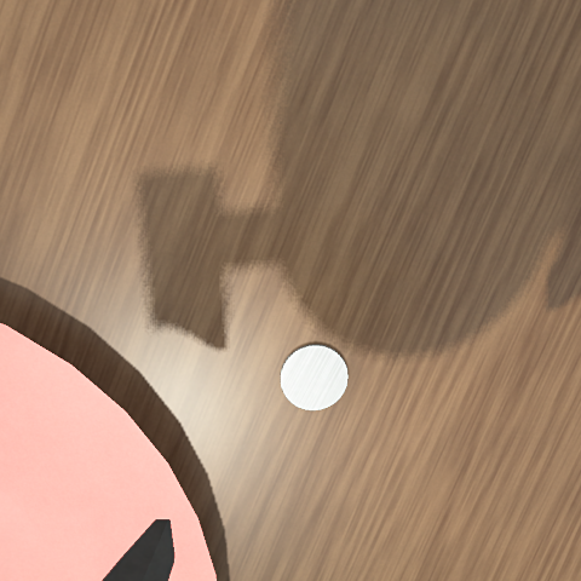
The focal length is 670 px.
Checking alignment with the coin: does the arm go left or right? Looks like left.
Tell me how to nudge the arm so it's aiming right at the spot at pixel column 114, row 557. Roughly 83 mm to the left and 50 mm down.
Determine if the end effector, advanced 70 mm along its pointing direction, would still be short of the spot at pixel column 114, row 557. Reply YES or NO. NO
